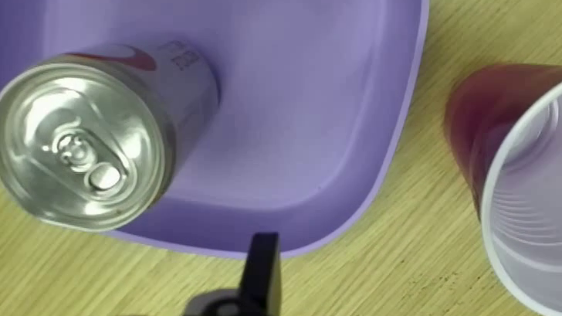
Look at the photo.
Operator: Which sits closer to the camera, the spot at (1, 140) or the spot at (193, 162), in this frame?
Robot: The nearer one is the spot at (1, 140).
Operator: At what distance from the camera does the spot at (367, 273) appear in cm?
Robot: 31.2 cm.
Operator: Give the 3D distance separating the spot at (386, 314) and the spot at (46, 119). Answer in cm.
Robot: It's about 21.9 cm.
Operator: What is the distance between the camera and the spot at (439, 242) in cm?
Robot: Maybe 30.5 cm.
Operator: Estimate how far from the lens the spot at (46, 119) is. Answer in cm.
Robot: It's about 17.4 cm away.
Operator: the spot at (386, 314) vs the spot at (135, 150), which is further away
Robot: The spot at (386, 314) is more distant.
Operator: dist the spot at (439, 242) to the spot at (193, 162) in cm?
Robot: Around 14.0 cm, point to point.
